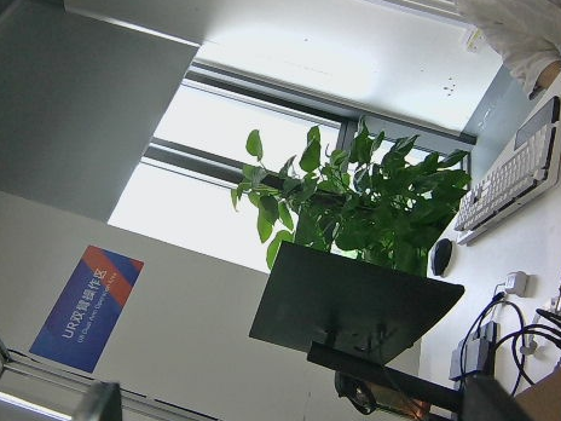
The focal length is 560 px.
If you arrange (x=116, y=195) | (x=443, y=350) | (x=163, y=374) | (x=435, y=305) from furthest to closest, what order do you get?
1. (x=116, y=195)
2. (x=163, y=374)
3. (x=443, y=350)
4. (x=435, y=305)

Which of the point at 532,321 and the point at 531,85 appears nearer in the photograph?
the point at 532,321

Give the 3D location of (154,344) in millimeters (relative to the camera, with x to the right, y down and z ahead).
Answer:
(-572, 604, 2540)

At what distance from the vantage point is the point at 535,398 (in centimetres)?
76.4

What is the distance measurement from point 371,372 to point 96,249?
199.2cm

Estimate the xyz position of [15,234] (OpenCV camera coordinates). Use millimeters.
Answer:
(-1331, 119, 2757)

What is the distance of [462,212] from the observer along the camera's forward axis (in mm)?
1442

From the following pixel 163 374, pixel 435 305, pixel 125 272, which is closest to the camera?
pixel 435 305

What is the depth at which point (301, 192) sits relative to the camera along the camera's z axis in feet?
10.143

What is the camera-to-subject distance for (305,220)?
303.0 centimetres

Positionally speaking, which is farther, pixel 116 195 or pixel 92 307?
pixel 116 195

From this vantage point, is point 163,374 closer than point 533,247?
No

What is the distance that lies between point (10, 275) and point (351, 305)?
6.896ft

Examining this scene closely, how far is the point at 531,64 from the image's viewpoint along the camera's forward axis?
1.491m

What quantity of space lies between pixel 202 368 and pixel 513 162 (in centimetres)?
175.3

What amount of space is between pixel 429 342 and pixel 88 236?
6.287ft

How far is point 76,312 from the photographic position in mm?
2562

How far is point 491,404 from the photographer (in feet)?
0.439

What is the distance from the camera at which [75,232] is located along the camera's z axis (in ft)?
9.264

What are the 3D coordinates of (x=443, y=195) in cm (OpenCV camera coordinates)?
(83.9, -8.0, 296.6)

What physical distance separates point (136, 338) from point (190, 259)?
1.615 feet

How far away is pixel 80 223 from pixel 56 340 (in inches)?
25.60

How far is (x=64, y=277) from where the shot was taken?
8.727 ft
